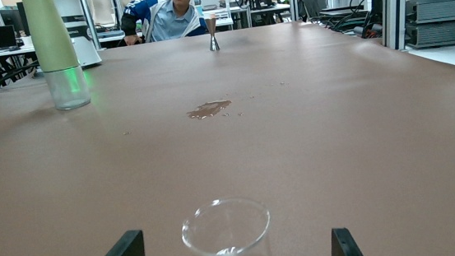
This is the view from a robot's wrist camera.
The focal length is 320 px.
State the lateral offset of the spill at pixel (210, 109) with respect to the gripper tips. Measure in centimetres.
left by 7.3 cm
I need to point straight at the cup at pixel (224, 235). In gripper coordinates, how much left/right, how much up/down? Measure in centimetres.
left by 1.2 cm and down by 2.1 cm
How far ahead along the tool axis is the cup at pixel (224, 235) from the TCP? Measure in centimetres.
around 3.8 cm
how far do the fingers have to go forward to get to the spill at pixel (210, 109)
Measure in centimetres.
around 40.5 cm
